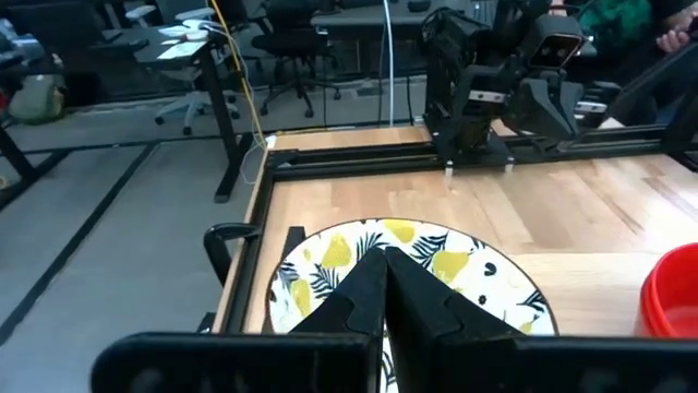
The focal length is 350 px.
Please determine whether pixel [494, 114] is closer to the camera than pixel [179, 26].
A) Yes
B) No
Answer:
A
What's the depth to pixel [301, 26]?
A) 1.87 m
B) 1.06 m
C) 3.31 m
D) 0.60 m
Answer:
C
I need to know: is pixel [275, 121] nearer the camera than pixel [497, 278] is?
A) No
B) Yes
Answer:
A
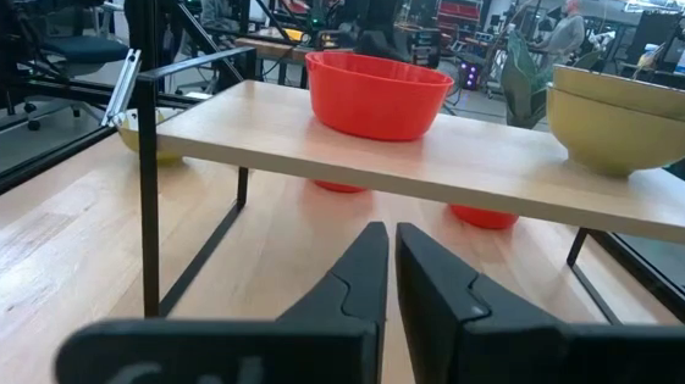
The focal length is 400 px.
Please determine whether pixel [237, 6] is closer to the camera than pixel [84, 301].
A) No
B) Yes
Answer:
A
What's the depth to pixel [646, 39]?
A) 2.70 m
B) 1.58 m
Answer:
A
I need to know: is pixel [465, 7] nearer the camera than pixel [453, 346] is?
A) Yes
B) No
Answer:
B
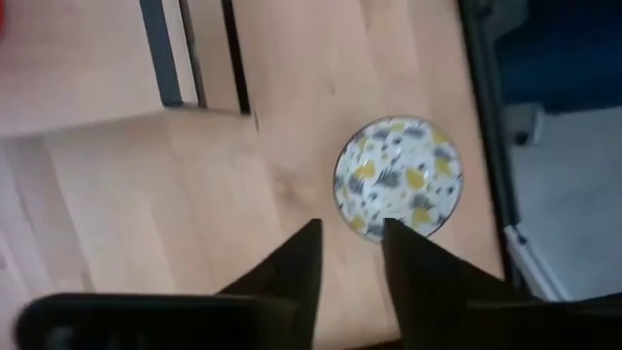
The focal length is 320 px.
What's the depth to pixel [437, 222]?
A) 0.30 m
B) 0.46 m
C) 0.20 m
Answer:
A
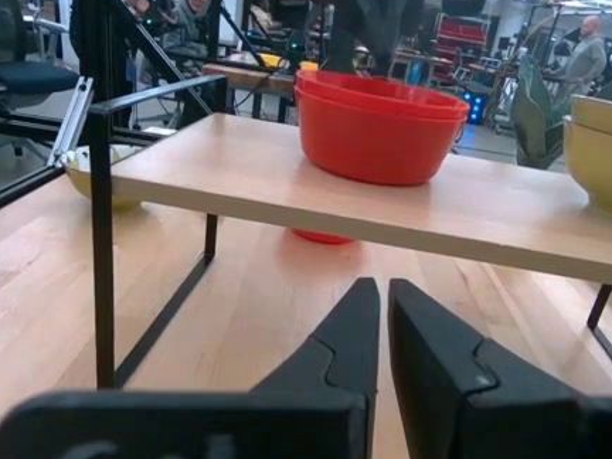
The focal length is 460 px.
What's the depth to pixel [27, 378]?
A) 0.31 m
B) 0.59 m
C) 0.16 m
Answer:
A
